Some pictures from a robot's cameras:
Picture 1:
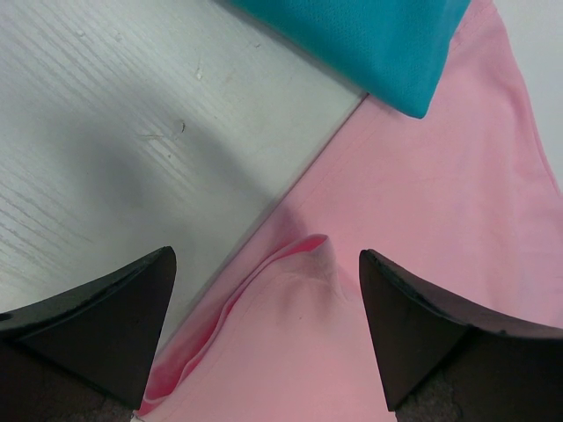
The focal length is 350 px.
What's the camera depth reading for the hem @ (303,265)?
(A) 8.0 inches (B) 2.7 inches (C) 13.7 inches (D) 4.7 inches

(A) 8.0 inches

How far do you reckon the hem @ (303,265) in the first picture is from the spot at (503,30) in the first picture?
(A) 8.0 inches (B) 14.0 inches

(A) 8.0 inches

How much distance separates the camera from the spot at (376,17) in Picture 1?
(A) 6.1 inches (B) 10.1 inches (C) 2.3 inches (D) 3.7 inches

(A) 6.1 inches

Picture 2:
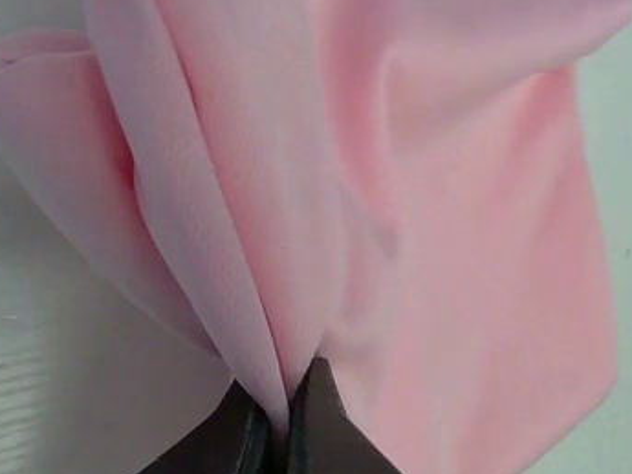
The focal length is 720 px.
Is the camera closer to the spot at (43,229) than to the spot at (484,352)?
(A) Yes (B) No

(A) Yes

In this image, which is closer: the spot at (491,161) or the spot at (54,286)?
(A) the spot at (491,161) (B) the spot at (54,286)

(B) the spot at (54,286)

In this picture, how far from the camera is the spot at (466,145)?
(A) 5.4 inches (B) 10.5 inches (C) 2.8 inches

(B) 10.5 inches

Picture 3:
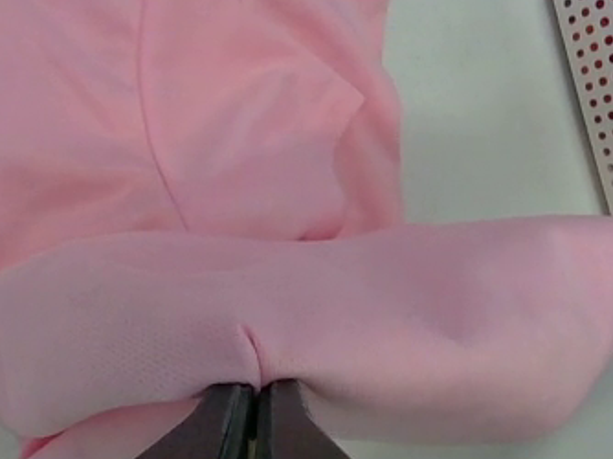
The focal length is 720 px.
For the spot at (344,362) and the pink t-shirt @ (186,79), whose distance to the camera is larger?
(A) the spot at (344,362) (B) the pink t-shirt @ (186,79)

(B) the pink t-shirt @ (186,79)

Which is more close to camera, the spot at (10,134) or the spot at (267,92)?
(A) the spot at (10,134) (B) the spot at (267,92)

(A) the spot at (10,134)

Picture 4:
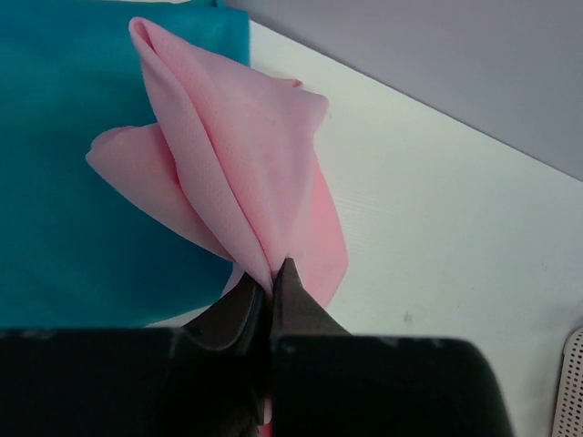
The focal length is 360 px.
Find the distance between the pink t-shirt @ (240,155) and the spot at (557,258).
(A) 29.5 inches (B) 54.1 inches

(A) 29.5 inches

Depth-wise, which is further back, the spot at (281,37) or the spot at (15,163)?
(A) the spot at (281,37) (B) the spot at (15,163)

(A) the spot at (281,37)

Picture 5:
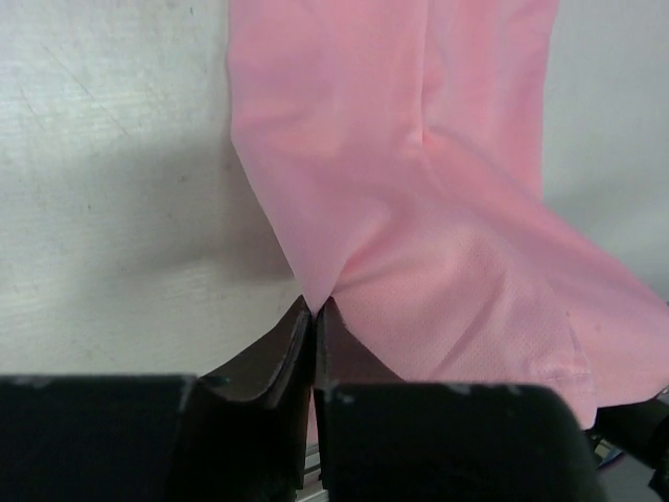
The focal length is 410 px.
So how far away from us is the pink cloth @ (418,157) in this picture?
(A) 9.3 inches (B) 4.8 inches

(A) 9.3 inches

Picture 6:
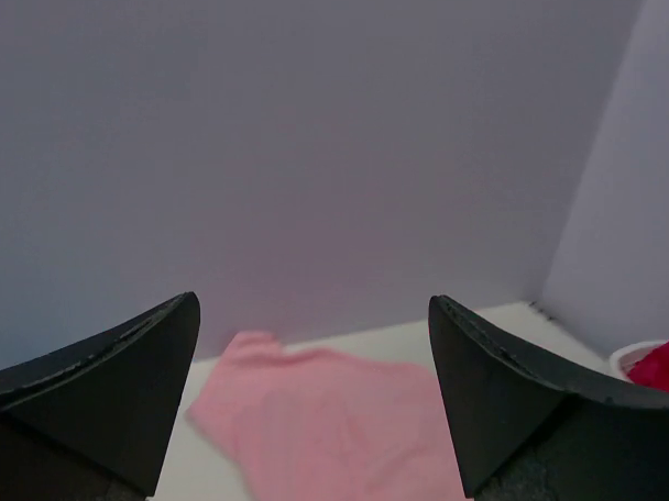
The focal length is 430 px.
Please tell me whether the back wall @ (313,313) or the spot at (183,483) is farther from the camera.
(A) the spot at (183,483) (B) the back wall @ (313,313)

(B) the back wall @ (313,313)

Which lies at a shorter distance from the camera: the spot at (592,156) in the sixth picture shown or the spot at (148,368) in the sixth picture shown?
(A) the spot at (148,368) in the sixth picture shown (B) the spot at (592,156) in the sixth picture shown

(A) the spot at (148,368) in the sixth picture shown

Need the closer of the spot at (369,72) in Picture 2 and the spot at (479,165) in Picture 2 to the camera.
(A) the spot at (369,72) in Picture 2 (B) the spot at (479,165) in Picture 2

(A) the spot at (369,72) in Picture 2

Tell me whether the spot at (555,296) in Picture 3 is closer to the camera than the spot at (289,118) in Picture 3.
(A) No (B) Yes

(B) Yes

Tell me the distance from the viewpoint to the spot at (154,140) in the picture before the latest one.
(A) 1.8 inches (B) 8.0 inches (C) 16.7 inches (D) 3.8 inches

(B) 8.0 inches

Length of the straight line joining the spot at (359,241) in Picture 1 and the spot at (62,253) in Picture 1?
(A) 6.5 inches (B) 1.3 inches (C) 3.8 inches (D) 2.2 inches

(A) 6.5 inches

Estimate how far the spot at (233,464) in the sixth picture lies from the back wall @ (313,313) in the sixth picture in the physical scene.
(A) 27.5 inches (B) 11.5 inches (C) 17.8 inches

(B) 11.5 inches

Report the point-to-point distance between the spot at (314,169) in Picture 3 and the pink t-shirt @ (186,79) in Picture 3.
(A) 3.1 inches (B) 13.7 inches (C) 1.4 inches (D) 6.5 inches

(A) 3.1 inches

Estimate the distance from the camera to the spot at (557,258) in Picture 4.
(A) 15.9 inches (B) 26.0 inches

(B) 26.0 inches

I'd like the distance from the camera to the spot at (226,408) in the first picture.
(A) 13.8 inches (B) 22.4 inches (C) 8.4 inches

(C) 8.4 inches

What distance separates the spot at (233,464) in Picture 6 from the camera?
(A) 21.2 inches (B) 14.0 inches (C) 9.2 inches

(A) 21.2 inches

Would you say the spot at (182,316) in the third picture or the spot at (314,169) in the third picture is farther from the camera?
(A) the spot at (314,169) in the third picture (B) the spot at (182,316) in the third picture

(A) the spot at (314,169) in the third picture

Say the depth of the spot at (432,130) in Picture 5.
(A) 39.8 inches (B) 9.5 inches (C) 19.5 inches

(B) 9.5 inches

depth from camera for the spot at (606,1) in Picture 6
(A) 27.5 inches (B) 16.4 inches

(A) 27.5 inches

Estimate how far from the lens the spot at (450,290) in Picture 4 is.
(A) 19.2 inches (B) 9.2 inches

(A) 19.2 inches

